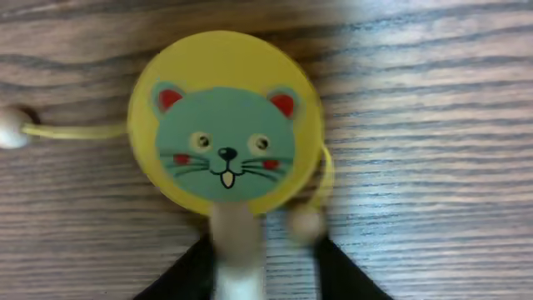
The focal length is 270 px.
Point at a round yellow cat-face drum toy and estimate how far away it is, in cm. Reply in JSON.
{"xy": [225, 125], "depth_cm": 7.0}
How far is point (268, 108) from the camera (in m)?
0.068
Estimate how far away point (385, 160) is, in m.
0.081
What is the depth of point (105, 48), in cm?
7.3
